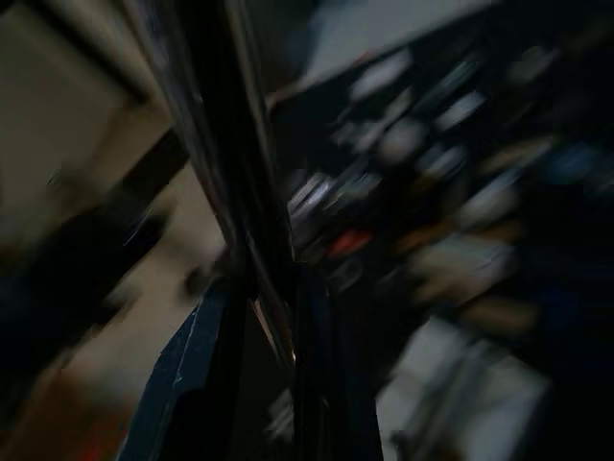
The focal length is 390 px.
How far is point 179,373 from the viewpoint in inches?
2.63

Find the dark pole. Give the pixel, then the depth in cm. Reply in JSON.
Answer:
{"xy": [245, 202], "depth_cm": 8.4}

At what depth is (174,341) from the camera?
77 millimetres

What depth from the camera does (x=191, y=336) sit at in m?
0.075

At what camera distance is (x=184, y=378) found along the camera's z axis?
0.215ft
